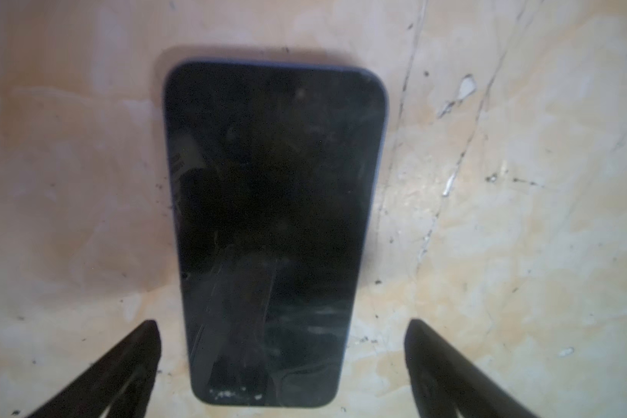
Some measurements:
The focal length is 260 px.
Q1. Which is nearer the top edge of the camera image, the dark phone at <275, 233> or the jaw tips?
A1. the dark phone at <275, 233>

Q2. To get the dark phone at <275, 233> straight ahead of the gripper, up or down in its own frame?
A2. up

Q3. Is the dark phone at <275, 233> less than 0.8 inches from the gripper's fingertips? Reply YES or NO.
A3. NO

